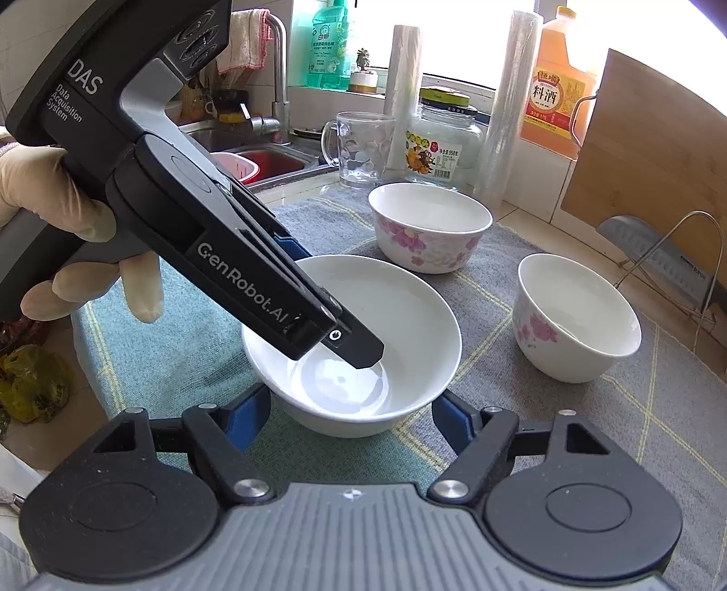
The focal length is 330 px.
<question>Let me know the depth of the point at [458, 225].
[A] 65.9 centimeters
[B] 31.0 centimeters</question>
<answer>[B] 31.0 centimeters</answer>
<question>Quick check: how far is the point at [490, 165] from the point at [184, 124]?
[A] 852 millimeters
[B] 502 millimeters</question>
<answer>[A] 852 millimeters</answer>
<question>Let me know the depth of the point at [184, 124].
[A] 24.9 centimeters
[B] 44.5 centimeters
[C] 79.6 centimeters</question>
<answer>[C] 79.6 centimeters</answer>
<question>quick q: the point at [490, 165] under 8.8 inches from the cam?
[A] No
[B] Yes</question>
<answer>[A] No</answer>
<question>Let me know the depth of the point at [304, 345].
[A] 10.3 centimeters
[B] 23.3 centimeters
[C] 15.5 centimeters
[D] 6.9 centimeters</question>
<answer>[A] 10.3 centimeters</answer>
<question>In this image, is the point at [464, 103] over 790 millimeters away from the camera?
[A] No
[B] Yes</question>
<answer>[A] No</answer>
